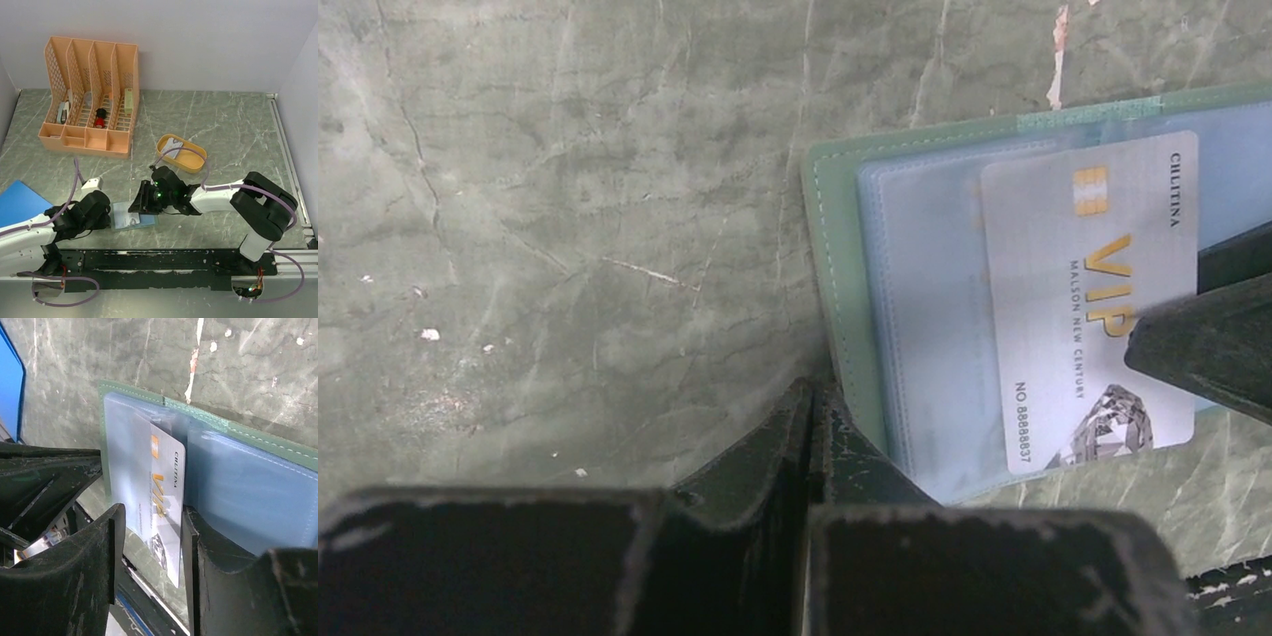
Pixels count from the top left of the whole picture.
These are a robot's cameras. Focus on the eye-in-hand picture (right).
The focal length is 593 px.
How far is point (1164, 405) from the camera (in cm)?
16.3
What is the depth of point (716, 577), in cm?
4.7
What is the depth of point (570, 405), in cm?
13.6
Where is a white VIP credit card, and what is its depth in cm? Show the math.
Position in the image: (1083, 291)
Endpoints: (1087, 148), (1114, 455)
Size in pixels = sqrt((1114 - 1087)^2 + (455 - 148)^2) = 308 px
Actual size: about 8.4 cm
Distance from the camera = focal length * actual size / size in pixels = 593 * 8.4 / 308 = 16.2 cm
